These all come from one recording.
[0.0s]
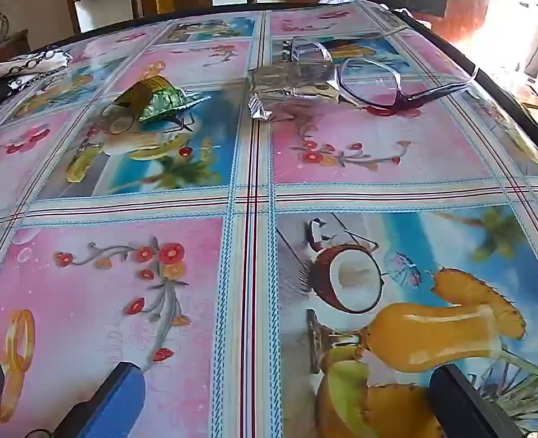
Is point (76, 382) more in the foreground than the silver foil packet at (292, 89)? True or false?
true
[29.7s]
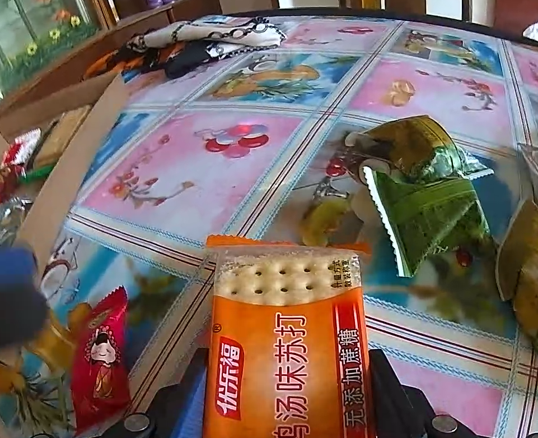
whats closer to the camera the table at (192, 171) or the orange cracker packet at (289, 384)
the orange cracker packet
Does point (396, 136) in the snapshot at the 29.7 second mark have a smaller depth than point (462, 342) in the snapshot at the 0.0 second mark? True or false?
false
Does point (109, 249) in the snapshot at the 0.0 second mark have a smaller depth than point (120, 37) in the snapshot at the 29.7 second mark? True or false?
true
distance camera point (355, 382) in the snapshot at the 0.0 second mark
around 106 millimeters
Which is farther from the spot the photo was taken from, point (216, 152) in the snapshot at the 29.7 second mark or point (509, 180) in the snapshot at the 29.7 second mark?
point (216, 152) in the snapshot at the 29.7 second mark
